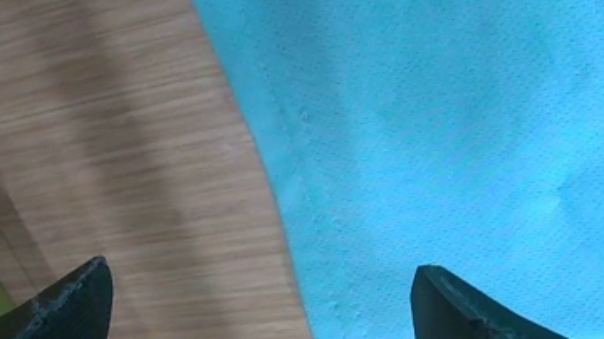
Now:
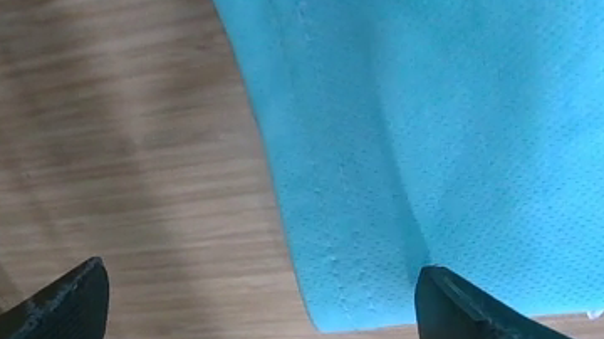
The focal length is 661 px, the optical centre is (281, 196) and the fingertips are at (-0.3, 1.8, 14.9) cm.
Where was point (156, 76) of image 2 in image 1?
[200, 165]
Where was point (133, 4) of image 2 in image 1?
[184, 113]
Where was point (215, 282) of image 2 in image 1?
[247, 327]
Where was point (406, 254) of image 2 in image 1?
[392, 300]
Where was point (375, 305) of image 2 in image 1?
out of view
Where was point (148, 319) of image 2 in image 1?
out of view
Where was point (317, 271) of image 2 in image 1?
[323, 313]
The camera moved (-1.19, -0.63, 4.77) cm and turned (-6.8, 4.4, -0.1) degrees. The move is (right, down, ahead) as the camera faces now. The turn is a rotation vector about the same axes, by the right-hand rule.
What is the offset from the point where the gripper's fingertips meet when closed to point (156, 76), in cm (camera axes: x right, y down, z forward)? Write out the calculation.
Match in image 1: (200, 165)
Lens distortion: small
Without the rotation = (200, 165) rotated by (6.8, -4.4, 0.1) degrees = (147, 84)
Shift in x = 147 − 156 = -9 px, too small to triangulate
Depth by eye ≈ 15.0 cm
Right of the camera = (x − centre x) × depth / focal length = (156 − 281) × 15.0 / 661 = -2.8 cm
Down from the camera = (y − centre y) × depth / focal length = (76 − 196) × 15.0 / 661 = -2.7 cm
Offset = (right, down, depth) − fingertips = (-2.8, -2.7, 15.0) − (-0.3, 1.8, 14.9) = (-2.5, -4.5, 0.1) cm
Would closing now pinch that exact spot? no
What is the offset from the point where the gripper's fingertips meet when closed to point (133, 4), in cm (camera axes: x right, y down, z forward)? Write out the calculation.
Match in image 1: (184, 113)
Lens distortion: small
Without the rotation = (184, 113) rotated by (6.8, -4.4, 0.1) degrees = (129, 30)
Shift in y = 30 − 4 = 26 px
Pixels from centre = 30 − 196 = -166 px
Depth = (focal length × move down − pixels from centre × move ahead) / shift = (661 × (-0.63) − (-166) × 4.77) / 26 = (-416.43 − (-791.82)) / 26 = 375.39 / 26 = 14.4 cm
Right of the camera = (x − centre x) × depth / focal length = (133 − 281) × 14.4 / 661 = -3.2 cm
Down from the camera = (y − centre y) × depth / focal length = (4 − 196) × 14.4 / 661 = -4.2 cm
Offset = (right, down, depth) − fingertips = (-3.2, -4.2, 14.4) − (-0.3, 1.8, 14.9) = (-2.9, -6.0, -0.5) cm
Would closing now pinch that exact spot? no
